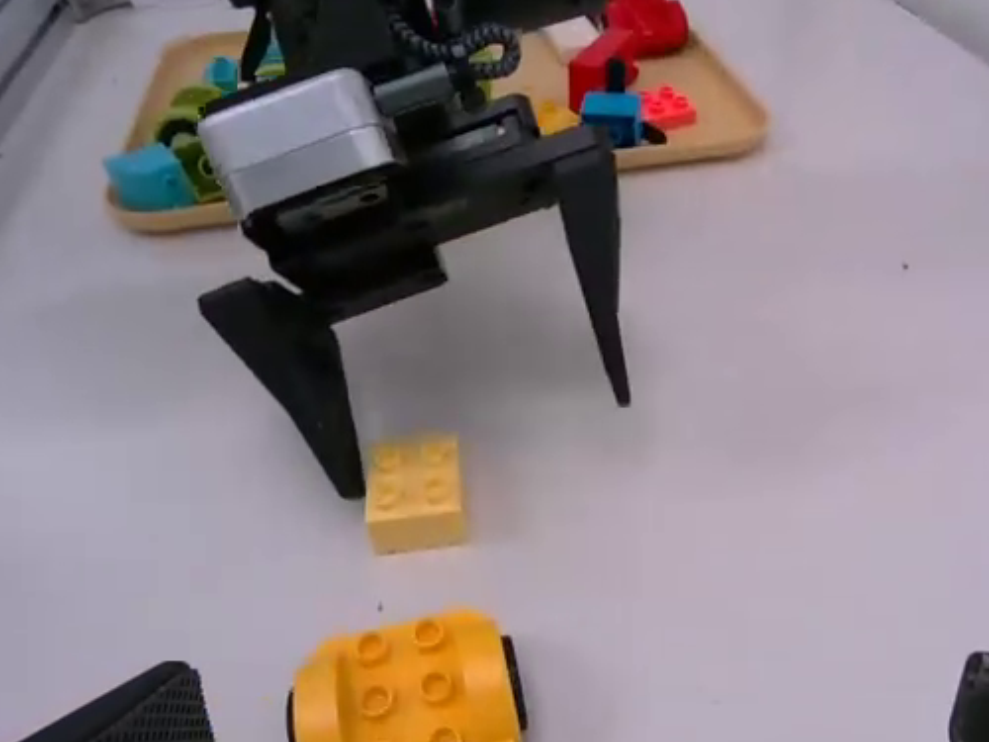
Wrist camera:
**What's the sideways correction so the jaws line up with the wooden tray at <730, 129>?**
3.7 inches right

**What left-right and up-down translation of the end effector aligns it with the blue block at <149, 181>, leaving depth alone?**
8.5 inches left, 0.4 inches up

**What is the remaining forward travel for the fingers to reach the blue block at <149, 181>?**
~13.0 inches

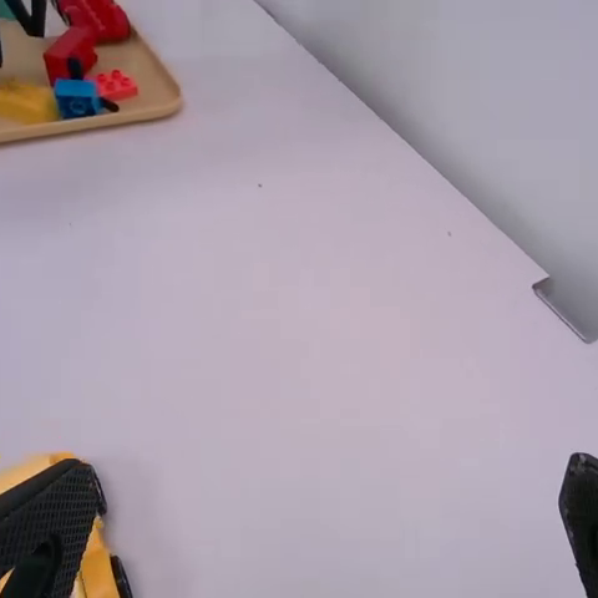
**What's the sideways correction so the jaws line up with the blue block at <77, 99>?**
8.4 inches left

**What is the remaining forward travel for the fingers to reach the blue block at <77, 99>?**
~15.1 inches

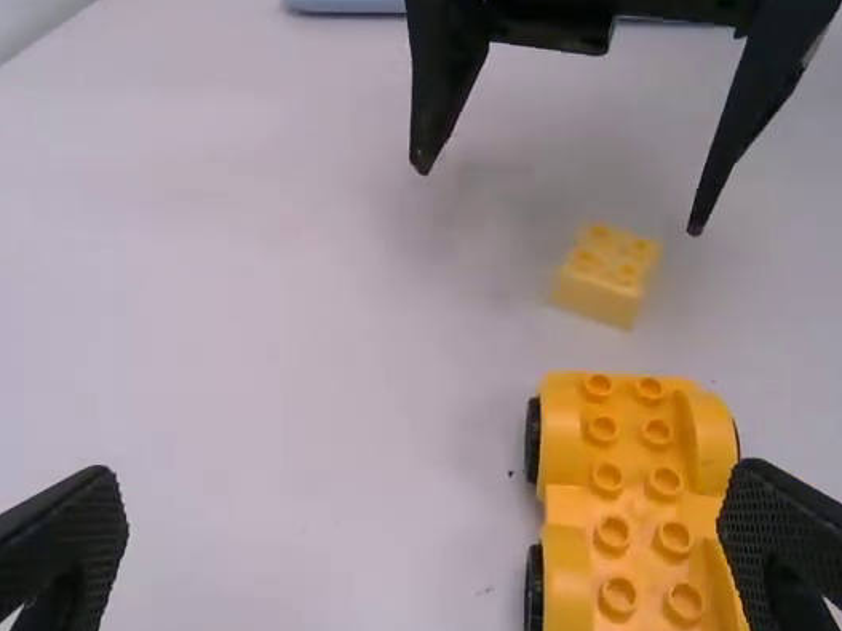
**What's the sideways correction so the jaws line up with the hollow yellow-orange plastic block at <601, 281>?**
2.7 inches right

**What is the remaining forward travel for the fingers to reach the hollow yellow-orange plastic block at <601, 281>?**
~5.7 inches

